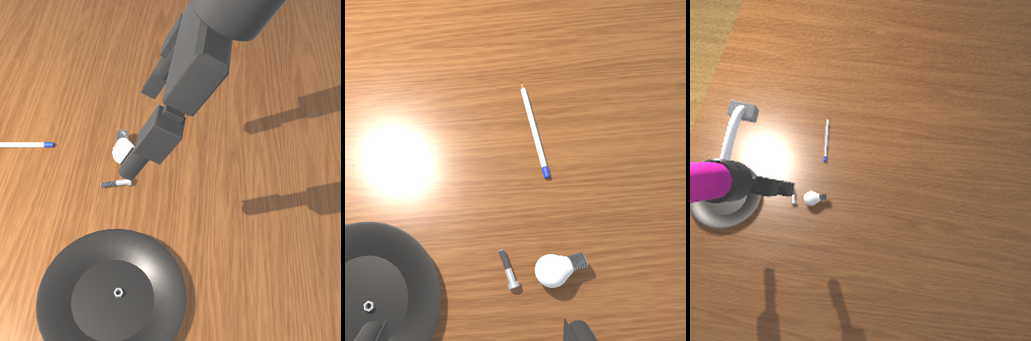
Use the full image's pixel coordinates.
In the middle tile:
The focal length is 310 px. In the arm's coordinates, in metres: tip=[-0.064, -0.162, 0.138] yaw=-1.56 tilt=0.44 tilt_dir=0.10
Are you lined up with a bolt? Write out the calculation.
Bolt: pixel (508, 271)
Where the gripper would land: (482, 309)
Gap right in the image ≈ 0.028 m
Gap up in the image ≈ 0.040 m
Image right, in the arm's axes = (cos(yaw), sin(yaw)) = (cos(-1.56), sin(-1.56)) = (0.011, -1.000)
Image up, in the arm's axes = (-sin(yaw), cos(yaw)) = (1.000, 0.011)
Move = gap right · image right + gap up · image up = 0.028 · (0.011, -1.000) + 0.040 · (1.000, 0.011) = (0.040, -0.028) m
Target = tip + move = (-0.064, -0.162) + (0.040, -0.028) = (-0.024, -0.190) m
Length of the move = √(0.040² + (-0.028)²) = 0.049 m
Lined up (within 0.02 m)? 0.049 ≥ 0.02, so no
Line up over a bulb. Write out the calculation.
Bulb: pixel (558, 268)
Where the gripper would land: (482, 309)
Gap right in the image ≈ 0.077 m
Gap up in the image ≈ 0.041 m
Image right, in the arm's axes = (cos(yaw), sin(yaw)) = (cos(-1.56), sin(-1.56)) = (0.011, -1.000)
Image up, in the arm's axes = (-sin(yaw), cos(yaw)) = (1.000, 0.011)
Move = gap right · image right + gap up · image up = 0.077 · (0.011, -1.000) + 0.041 · (1.000, 0.011) = (0.042, -0.077) m
Target = tip + move = (-0.064, -0.162) + (0.042, -0.077) = (-0.022, -0.239) m
Length of the move = √(0.042² + (-0.077)²) = 0.088 m
Lined up to begin with (within 0.02 m)? 0.088 ≥ 0.02, so no
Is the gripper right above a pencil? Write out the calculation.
Pencil: pixel (534, 132)
Where the gripper would land: (482, 309)
Gap right in the image ≈ 0.067 m
Gap up in the image ≈ 0.206 m
Image right, in the arm's axes = (cos(yaw), sin(yaw)) = (cos(-1.56), sin(-1.56)) = (0.011, -1.000)
Image up, in the arm's axes = (-sin(yaw), cos(yaw)) = (1.000, 0.011)
Move = gap right · image right + gap up · image up = 0.067 · (0.011, -1.000) + 0.206 · (1.000, 0.011) = (0.207, -0.065) m
Target = tip + move = (-0.064, -0.162) + (0.207, -0.065) = (0.143, -0.227) m
Length of the move = √(0.207² + (-0.065)²) = 0.217 m
Lined up (within 0.02 m)? 0.217 ≥ 0.02, so no
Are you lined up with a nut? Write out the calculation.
Nut: pixel (366, 305)
Where the gripper would land: (482, 309)
Gap right in the image ≈ -0.125 m
Gap up in the image ≈ 0.005 m
Image right, in the arm's axes = (cos(yaw), sin(yaw)) = (cos(-1.56), sin(-1.56)) = (0.011, -1.000)
Image up, in the arm's axes = (-sin(yaw), cos(yaw)) = (1.000, 0.011)
Move = gap right · image right + gap up · image up = -0.125 · (0.011, -1.000) + 0.005 · (1.000, 0.011) = (0.004, 0.125) m
Target = tip + move = (-0.064, -0.162) + (0.004, 0.125) = (-0.060, -0.037) m
Length of the move = √(0.004² + 0.125²) = 0.125 m
Lined up (within 0.02 m)? 0.125 ≥ 0.02, so no
